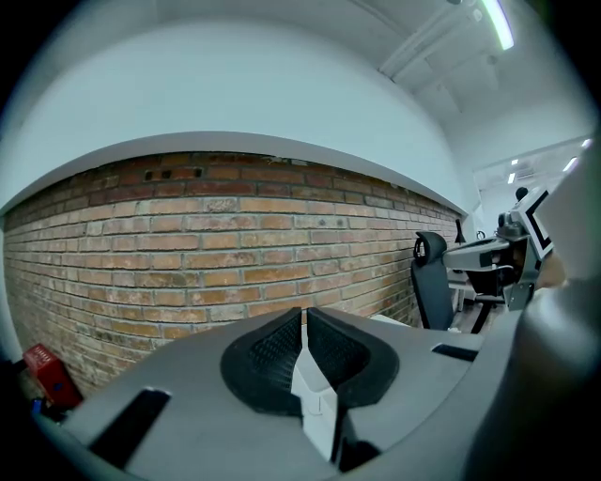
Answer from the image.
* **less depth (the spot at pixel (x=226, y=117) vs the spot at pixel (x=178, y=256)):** spot at pixel (x=226, y=117)
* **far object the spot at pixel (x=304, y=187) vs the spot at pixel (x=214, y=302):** spot at pixel (x=304, y=187)
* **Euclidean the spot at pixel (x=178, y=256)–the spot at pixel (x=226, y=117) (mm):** 416
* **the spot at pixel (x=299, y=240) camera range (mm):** 491
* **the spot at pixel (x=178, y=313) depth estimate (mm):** 332
